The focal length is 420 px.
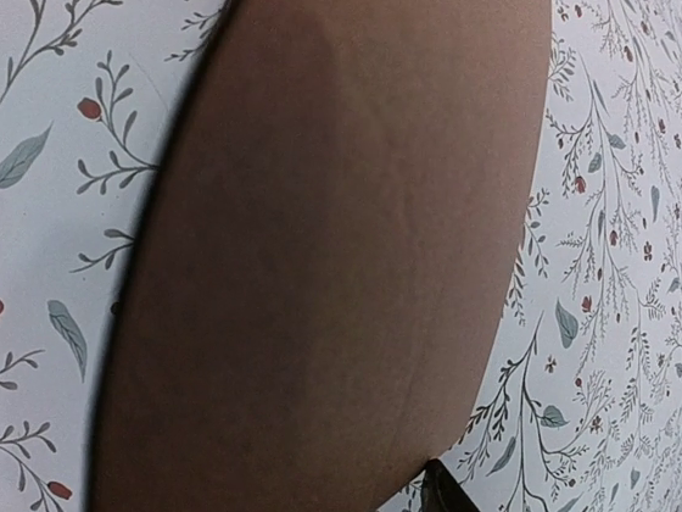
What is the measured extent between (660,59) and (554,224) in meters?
0.28

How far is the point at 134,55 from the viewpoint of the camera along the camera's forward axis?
138mm

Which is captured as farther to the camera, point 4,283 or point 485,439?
point 485,439

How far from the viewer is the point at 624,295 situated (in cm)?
25.7

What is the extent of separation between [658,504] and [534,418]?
0.33m

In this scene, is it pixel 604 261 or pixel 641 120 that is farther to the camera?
pixel 641 120

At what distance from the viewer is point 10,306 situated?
12.1cm

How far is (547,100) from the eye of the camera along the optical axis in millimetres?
222

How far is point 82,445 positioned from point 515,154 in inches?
9.66

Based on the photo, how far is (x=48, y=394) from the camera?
0.13m

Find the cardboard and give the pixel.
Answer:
[333, 282]

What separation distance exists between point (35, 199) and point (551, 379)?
27.9 cm

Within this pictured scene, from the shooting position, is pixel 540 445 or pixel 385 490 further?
pixel 540 445

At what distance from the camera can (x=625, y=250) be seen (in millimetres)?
257

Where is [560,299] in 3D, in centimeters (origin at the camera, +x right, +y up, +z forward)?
(13.2, -2.5, 22.6)

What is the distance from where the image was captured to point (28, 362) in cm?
12.4

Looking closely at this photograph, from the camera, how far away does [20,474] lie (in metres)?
0.12

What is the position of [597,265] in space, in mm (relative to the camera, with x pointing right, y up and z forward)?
(171, -5, 241)
